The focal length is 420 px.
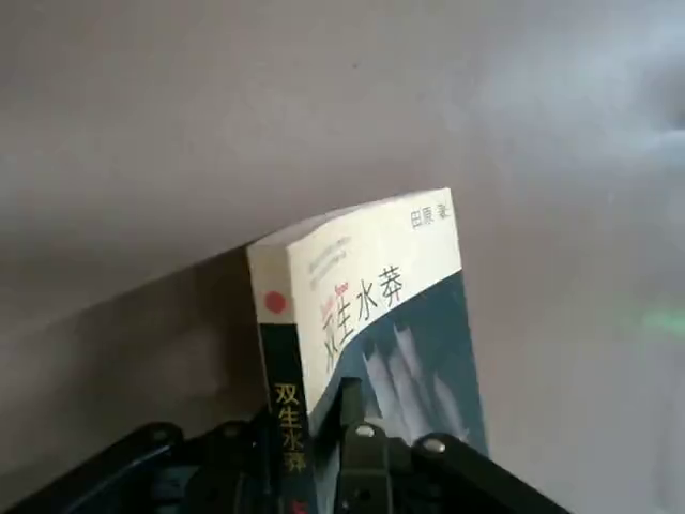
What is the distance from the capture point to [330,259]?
138 millimetres

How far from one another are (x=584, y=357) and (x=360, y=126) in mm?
336

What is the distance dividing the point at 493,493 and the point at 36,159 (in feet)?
0.504

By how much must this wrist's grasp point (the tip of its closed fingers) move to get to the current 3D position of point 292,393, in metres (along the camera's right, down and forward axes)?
(-0.007, -0.013, -0.038)

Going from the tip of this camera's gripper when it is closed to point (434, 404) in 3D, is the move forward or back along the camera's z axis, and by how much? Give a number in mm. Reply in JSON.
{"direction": "forward", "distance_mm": 48}

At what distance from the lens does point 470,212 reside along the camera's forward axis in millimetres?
277

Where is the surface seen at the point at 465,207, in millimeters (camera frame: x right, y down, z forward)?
(80, -37, 274)

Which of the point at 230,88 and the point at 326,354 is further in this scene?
the point at 230,88

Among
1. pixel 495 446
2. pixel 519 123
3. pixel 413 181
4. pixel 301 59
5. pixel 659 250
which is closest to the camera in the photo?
pixel 301 59

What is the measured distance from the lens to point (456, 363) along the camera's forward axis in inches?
8.76

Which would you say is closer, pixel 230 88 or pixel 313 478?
pixel 313 478

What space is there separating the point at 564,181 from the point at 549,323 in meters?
0.132

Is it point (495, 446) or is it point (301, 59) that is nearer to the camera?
point (301, 59)

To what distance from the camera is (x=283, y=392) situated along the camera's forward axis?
0.118m

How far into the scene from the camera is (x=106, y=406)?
0.448 feet

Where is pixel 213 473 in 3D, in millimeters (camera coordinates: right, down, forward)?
(-29, 47, 91)

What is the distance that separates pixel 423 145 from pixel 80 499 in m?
0.225

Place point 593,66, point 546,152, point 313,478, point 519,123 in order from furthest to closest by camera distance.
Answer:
point 593,66 → point 546,152 → point 519,123 → point 313,478

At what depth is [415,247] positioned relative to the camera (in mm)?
191

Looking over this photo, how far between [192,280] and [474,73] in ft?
0.783

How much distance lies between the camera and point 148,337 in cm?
14.5

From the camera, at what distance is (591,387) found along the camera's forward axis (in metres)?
0.413

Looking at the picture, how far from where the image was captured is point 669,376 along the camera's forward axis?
24.03 inches

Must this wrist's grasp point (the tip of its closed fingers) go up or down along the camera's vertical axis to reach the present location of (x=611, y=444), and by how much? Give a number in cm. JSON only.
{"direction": "down", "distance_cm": 14.7}

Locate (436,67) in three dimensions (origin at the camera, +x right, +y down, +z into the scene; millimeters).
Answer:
(57, -121, 256)

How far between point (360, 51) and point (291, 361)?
170 mm

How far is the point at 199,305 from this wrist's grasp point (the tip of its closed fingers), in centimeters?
5.8
